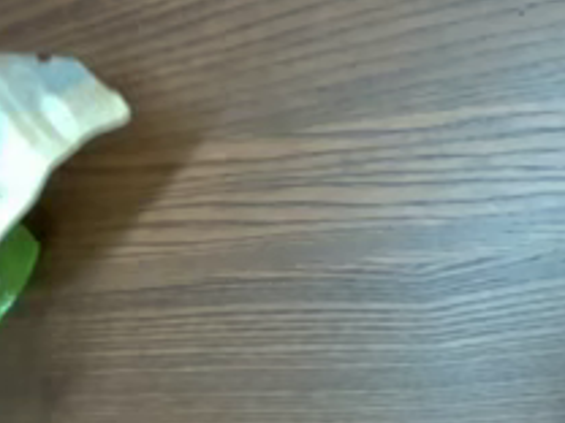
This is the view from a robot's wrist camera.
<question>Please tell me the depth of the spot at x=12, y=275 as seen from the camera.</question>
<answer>The depth is 48.0 cm.</answer>
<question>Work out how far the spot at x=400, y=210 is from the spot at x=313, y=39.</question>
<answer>Approximately 9.8 cm.</answer>
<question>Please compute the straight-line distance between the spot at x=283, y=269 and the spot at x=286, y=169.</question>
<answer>About 5.1 cm.</answer>
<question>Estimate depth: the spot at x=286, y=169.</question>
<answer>Roughly 45.3 cm from the viewpoint.</answer>
